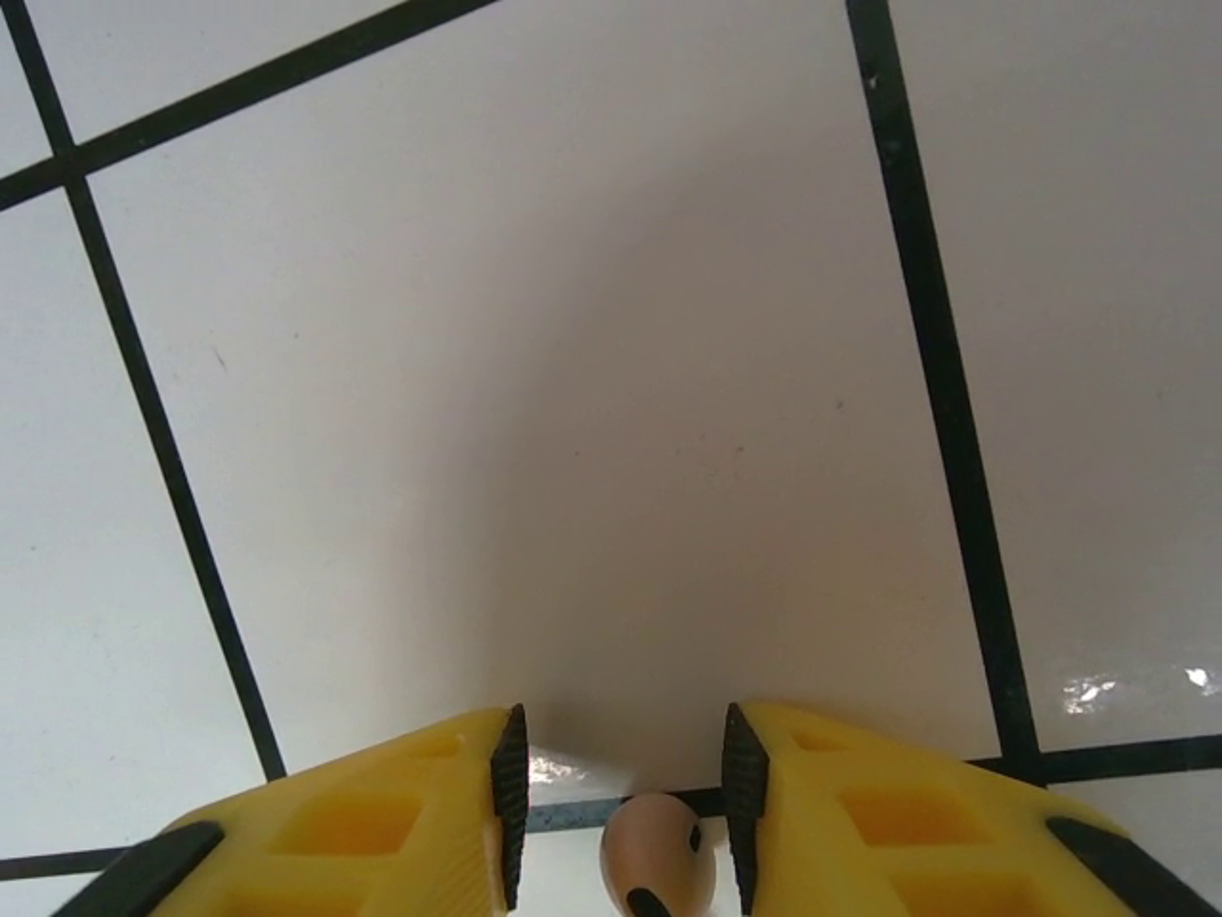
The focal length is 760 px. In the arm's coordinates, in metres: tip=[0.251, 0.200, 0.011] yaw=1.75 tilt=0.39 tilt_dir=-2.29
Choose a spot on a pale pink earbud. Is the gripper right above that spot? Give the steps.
Pale pink earbud: pixel (657, 858)
Spot straight below the gripper: (631, 734)
Offset right in the picture ≈ 0.005 m
Offset up in the picture ≈ -0.011 m
Picture right, in the arm's axes = (cos(yaw), sin(yaw)) = (cos(1.75), sin(1.75)) = (-0.178, 0.984)
Picture up, in the arm's axes = (-sin(yaw), cos(yaw)) = (-0.984, -0.178)
Move = offset right · picture right + offset up · picture up = 0.005 · (-0.178, 0.984) + (-0.011) · (-0.984, -0.178) = (0.010, 0.007) m
New position = tip + move = (0.251, 0.200) + (0.010, 0.007) = (0.261, 0.207) m
Distance to move = √(0.010² + 0.007²) = 0.012 m
Lined up (within 0.02 m)? 0.012 < 0.02, so yes
